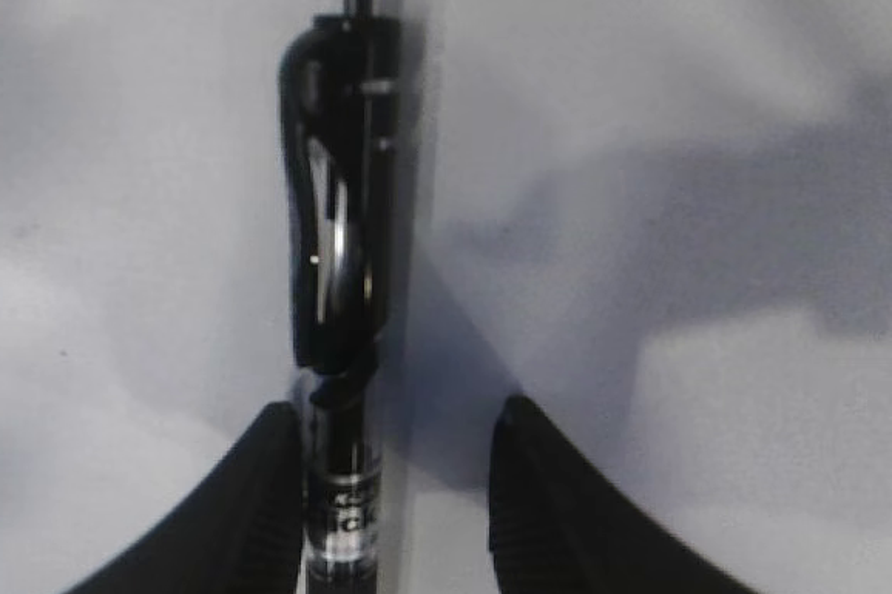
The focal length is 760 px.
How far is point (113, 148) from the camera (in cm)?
11.4
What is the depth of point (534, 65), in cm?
10.3
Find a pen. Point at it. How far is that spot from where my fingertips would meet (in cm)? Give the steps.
Where the fingertips would meet: pixel (393, 422), depth ≈ 12.1 cm
Pen: pixel (343, 310), depth ≈ 10.3 cm
Ahead = object depth - fingertip depth = 10.3 - 12.1 = -1.8 cm
Right of the fingertips ≈ -0.7 cm
Down from the fingertips ≈ -1.9 cm
Distance = √(ahead² + right² + down²) = √((-1.8)² + (-0.7)² + (-1.9)²) = 2.7 cm
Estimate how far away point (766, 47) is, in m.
0.100
